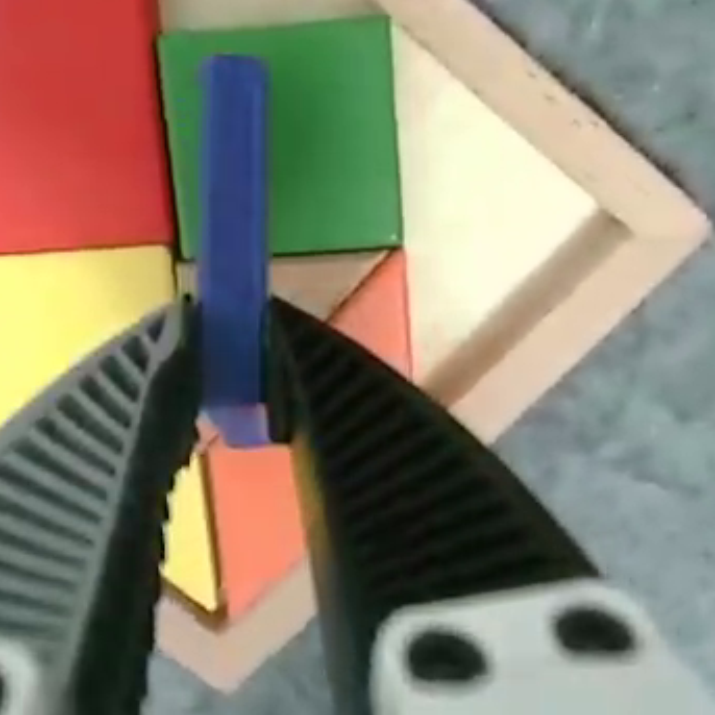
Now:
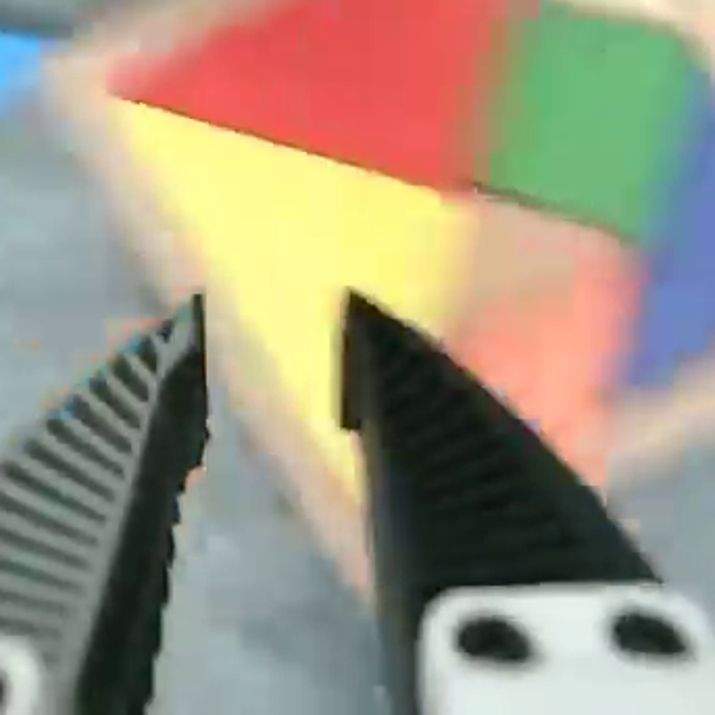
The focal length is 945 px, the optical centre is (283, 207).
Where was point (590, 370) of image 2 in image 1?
hidden
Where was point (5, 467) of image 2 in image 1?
on the gripper
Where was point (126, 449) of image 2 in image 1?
on the gripper
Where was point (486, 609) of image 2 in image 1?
on the gripper
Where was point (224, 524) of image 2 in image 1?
hidden
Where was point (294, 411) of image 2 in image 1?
hidden
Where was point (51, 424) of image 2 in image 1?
on the gripper
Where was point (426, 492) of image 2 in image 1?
on the gripper
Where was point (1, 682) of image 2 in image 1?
on the gripper
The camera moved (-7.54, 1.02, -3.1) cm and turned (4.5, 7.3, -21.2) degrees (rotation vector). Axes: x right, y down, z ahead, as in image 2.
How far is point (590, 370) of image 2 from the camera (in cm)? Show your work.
Match in image 1: hidden, so can't triangulate
Estimated depth ≈ 18.2 cm
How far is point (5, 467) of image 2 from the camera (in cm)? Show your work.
Match in image 1: it moves with the camera, so can't triangulate
Estimated depth ≈ 9.5 cm
